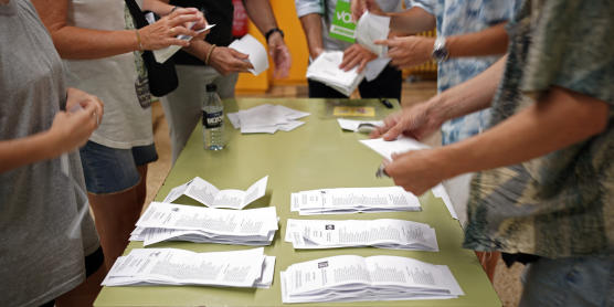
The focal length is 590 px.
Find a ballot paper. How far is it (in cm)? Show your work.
Pixel: (367, 279)
Edge pixels: (281, 279), (455, 279)
Span in pixels = 455 - 281 = 174 px
True span ≈ 32.9 cm
Distance = focal length × true span / span in pixels = 590 × 32.9 / 174 = 111.6 cm
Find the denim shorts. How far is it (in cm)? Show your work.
Pixel: (114, 167)
Edge pixels: (83, 172), (157, 158)
Span in pixels = √((157 - 83)² + (172 - 158)²) = 75 px
True span ≈ 20.2 cm
Distance = focal length × true span / span in pixels = 590 × 20.2 / 75 = 158.9 cm
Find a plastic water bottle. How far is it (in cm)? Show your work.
Pixel: (212, 119)
Edge pixels: (211, 84), (214, 149)
Span in pixels = √((214 - 211)² + (149 - 84)²) = 65 px
True span ≈ 17.8 cm
Distance = focal length × true span / span in pixels = 590 × 17.8 / 65 = 161.6 cm
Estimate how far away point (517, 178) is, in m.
1.059
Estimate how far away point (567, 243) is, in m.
1.017
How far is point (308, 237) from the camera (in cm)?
121.5
